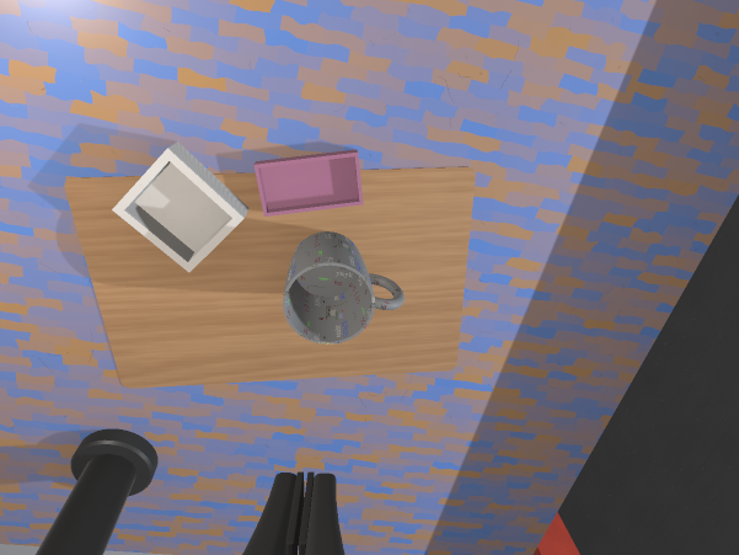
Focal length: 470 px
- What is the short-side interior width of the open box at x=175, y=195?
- Roughly 6 centimetres
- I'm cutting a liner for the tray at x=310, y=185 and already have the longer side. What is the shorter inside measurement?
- Roughly 4 centimetres
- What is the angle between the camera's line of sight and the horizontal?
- Roughly 65°
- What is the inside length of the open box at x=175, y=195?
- Roughly 7 centimetres
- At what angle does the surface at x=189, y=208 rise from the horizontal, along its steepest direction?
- Roughly 0°
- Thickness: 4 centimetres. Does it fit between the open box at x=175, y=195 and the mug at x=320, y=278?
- Yes
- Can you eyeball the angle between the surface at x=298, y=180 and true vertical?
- Roughly 90°
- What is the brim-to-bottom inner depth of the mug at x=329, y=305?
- Roughly 8 centimetres
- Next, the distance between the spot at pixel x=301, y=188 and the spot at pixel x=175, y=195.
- Roughly 11 centimetres
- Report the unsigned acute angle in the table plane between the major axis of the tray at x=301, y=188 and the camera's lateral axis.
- Roughly 5°
